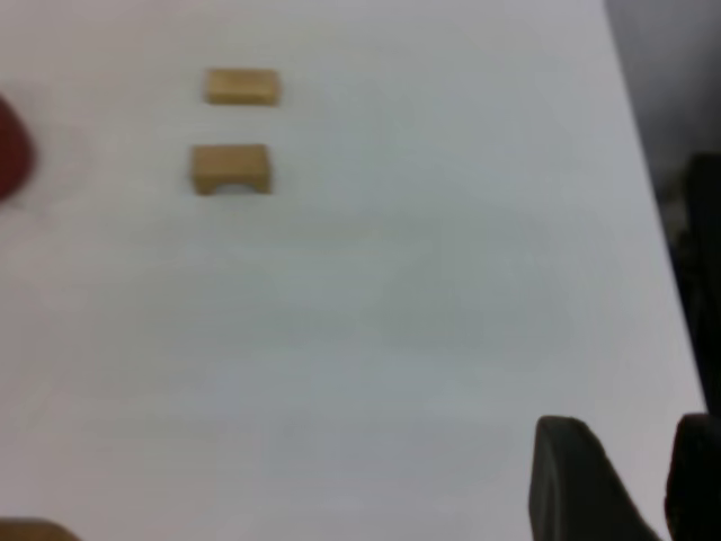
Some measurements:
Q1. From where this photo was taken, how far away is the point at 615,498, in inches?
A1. About 3.8 in.

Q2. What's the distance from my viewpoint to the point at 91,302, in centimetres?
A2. Depth: 50.2 cm.

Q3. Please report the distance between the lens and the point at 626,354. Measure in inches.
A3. The point at 626,354 sits about 19.6 in away.

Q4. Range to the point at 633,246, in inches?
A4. Looks like 21.2 in.

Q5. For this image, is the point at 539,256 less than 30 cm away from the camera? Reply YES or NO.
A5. NO.

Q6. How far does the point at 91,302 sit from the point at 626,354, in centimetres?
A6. Estimated: 38.9 cm.

